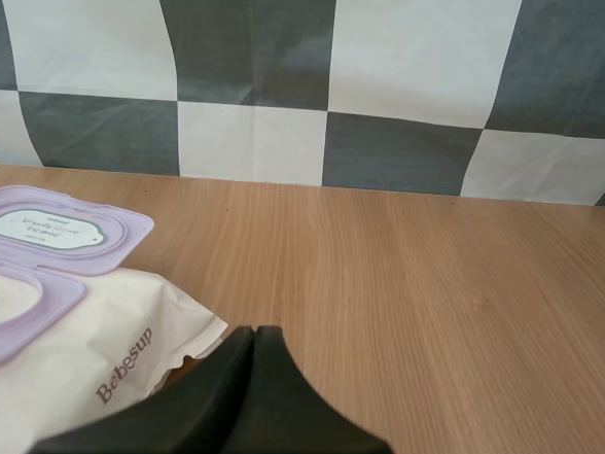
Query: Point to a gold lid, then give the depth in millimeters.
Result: This photo doesn't show any gold lid.
Query: Of the lid seen at (60,227) and the spot at pixel (395,289), which sits deeper in the scene? Tell me briefly.
Result: The spot at pixel (395,289).
